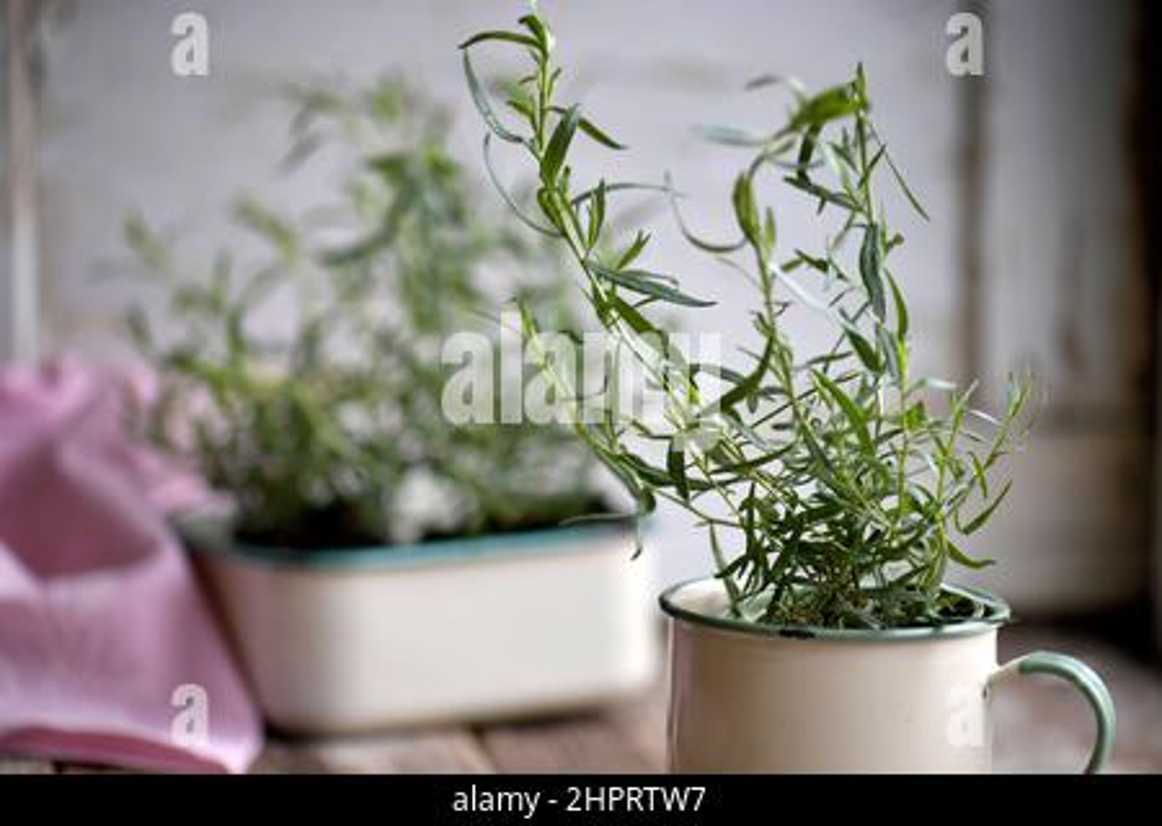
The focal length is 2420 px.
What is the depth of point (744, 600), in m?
0.665
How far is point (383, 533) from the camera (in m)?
0.939
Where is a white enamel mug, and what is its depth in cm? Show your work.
Pixel: (843, 693)
Opposite edges: (672, 687), (1111, 703)
Size in the image = sqrt((1111 - 672)^2 + (703 - 687)^2) = 439 px
Real size ≈ 11.6 cm
Distance = focal length * real size / size in the image = 2420 * 11.6 / 439 = 63.9 cm
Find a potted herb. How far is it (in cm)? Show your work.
Pixel: (794, 453)
Opposite edges: (535, 14), (923, 767)
Size in the image = sqrt((923 - 535)^2 + (767 - 14)^2) = 847 px
Real size ≈ 22.5 cm
Distance = focal length * real size / size in the image = 2420 * 22.5 / 847 = 64.3 cm
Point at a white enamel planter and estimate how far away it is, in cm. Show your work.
Pixel: (432, 625)
Opposite edges: (231, 625), (654, 625)
Size in the image = 654 - 231 = 423 px
Real size ≈ 16.2 cm
Distance = focal length * real size / size in the image = 2420 * 16.2 / 423 = 92.7 cm
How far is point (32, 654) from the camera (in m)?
0.886
